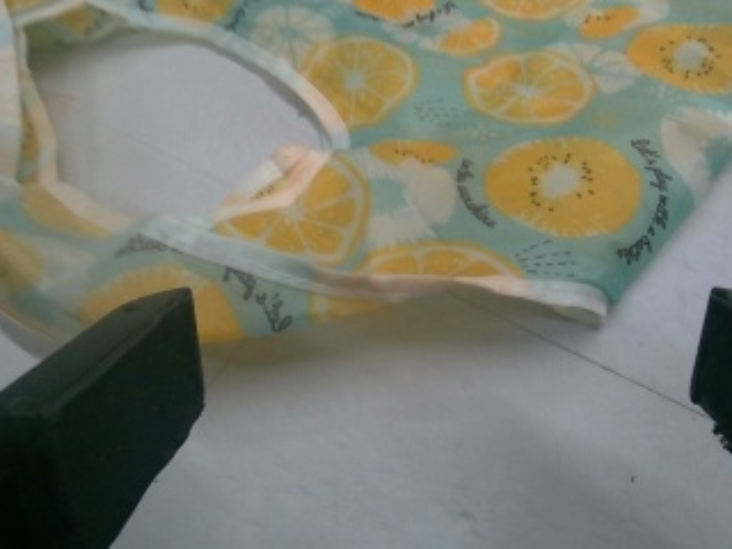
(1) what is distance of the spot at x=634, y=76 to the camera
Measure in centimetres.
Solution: Roughly 18.7 centimetres.
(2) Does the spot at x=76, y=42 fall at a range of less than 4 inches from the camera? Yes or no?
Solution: No.
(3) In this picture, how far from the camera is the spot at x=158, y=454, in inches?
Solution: Roughly 3.0 inches.
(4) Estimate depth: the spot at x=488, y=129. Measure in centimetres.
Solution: Roughly 17.5 centimetres.
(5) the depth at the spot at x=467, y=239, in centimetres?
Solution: Roughly 14.3 centimetres.
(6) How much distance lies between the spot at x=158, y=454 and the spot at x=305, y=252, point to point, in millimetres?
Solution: Roughly 75 millimetres.
